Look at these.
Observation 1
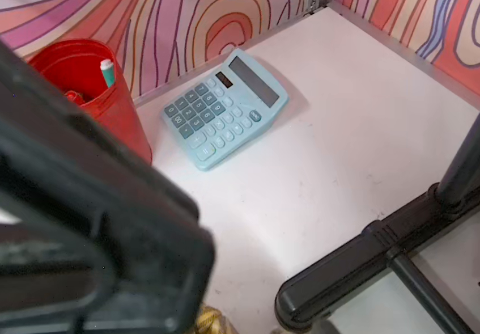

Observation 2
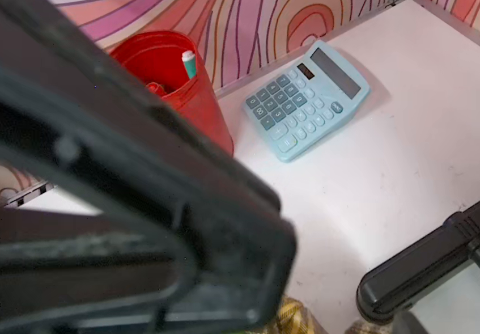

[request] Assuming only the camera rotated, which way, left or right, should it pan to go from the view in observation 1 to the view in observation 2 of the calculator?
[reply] left
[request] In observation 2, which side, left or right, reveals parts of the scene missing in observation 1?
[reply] left
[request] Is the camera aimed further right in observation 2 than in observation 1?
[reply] no
